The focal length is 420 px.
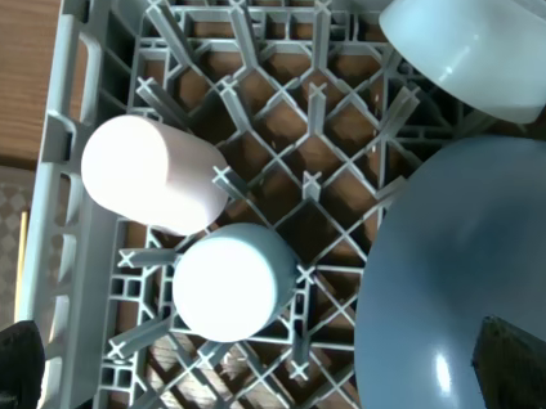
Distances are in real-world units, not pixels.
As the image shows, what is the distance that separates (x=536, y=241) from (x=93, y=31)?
289 mm

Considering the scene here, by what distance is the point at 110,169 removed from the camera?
23.7 centimetres

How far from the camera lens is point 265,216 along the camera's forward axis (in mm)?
322

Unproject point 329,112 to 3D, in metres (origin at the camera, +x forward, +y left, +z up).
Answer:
(0.328, -0.044, 0.072)

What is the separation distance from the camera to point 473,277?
0.577ft

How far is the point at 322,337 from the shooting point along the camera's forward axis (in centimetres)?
30.6

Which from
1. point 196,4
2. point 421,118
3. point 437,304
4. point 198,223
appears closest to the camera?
point 437,304

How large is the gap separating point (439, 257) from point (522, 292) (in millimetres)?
36

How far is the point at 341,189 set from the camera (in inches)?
12.62

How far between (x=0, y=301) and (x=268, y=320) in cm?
25.1

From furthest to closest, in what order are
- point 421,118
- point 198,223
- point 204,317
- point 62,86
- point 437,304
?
1. point 421,118
2. point 198,223
3. point 62,86
4. point 204,317
5. point 437,304

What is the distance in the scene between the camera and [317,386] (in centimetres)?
30.6

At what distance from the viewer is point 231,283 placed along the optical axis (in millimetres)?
220

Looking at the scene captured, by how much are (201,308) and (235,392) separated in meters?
0.158

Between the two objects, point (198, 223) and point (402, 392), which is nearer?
point (402, 392)

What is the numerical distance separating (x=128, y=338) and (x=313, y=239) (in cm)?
14.7

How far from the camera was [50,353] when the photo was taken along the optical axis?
0.258 metres

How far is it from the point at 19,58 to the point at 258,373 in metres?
0.399

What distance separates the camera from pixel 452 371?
0.551 ft

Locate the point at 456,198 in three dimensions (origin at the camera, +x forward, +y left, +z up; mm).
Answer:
(188, -82, 3)

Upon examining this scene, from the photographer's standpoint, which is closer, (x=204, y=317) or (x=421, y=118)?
(x=204, y=317)

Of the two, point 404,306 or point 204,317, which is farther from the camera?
point 204,317

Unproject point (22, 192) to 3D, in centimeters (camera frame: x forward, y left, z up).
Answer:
(34.5, 21.1, 1.0)
